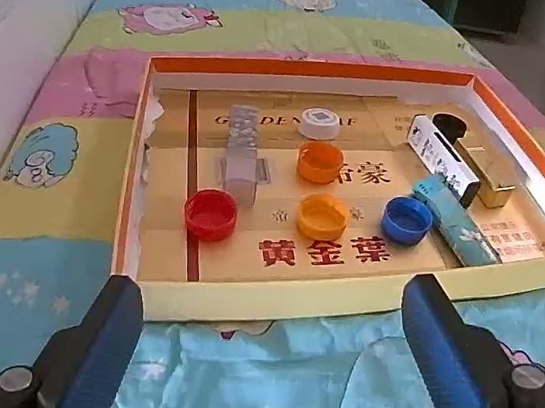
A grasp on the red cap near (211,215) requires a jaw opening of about 0.031 m.
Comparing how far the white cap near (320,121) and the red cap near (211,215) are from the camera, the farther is the white cap.
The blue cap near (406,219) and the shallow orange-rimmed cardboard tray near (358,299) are 0.087 m apart.
